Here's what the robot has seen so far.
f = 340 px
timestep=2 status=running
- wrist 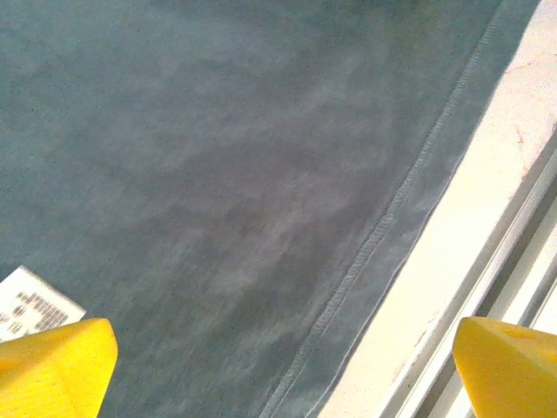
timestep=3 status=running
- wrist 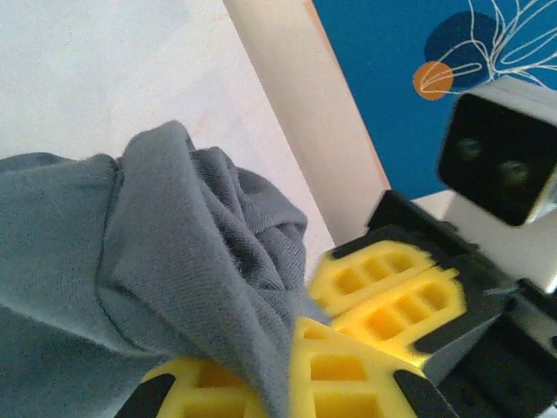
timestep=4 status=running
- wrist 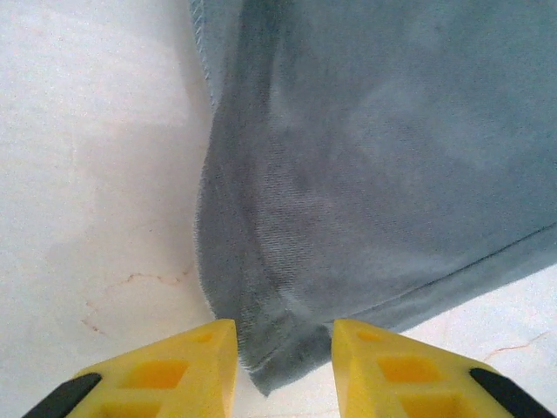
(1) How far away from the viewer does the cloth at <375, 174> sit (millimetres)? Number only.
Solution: 125
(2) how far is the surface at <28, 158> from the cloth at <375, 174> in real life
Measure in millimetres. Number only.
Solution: 107
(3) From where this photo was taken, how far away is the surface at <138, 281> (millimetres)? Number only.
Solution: 102
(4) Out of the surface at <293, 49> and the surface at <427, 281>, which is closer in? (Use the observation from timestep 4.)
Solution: surface at <293, 49>
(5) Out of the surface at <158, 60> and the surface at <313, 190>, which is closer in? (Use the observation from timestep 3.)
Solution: surface at <158, 60>
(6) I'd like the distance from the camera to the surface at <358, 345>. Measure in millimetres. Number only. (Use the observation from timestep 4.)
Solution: 74
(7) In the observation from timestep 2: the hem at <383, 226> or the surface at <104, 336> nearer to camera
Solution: surface at <104, 336>
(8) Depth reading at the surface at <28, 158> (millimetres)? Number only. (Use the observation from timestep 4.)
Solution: 88
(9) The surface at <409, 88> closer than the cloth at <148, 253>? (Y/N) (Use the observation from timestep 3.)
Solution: N
